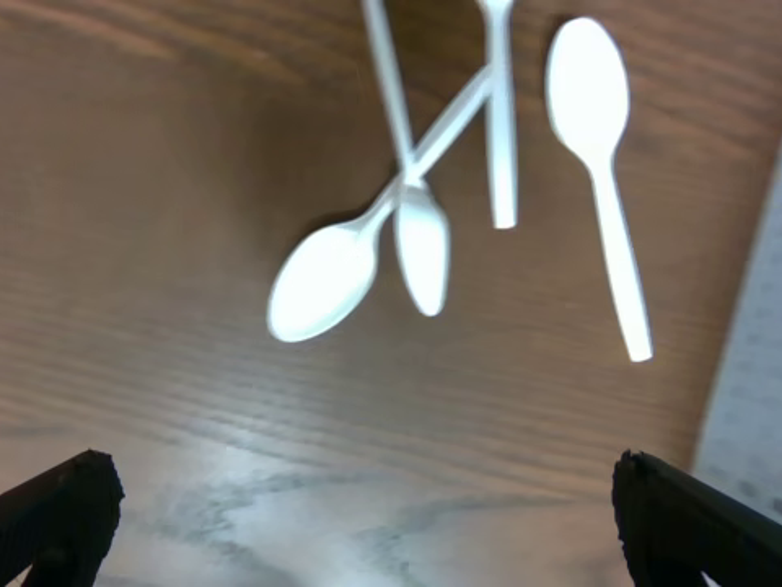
Does the TCP fall short of the spoon located at (587, 79) after 0.4 metres along its heading? Return a boolean.
=> false
Operator question: is the spoon located at (587, 79) to the gripper's left in this view? Return a boolean.
=> false
In the eye-in-hand camera, how far vertically is the spoon located at (587, 79) from the gripper's approach line?
=> up by 0.054 metres
